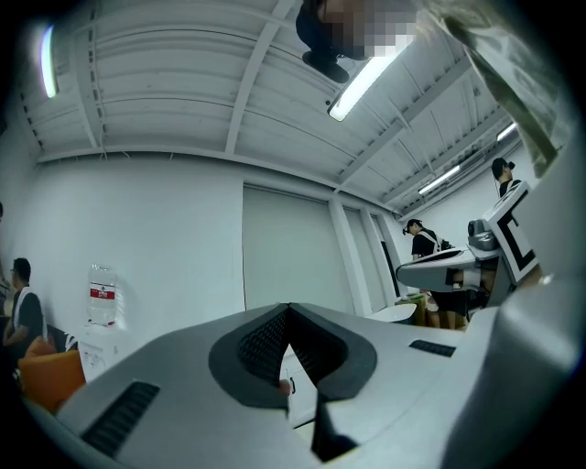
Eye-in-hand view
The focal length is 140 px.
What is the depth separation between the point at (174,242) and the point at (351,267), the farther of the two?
approximately 1.03 m
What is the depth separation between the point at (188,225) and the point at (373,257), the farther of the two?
approximately 1.51 m
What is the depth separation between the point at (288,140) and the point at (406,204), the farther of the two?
approximately 2.04 m
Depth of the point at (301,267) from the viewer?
approximately 1.68 m
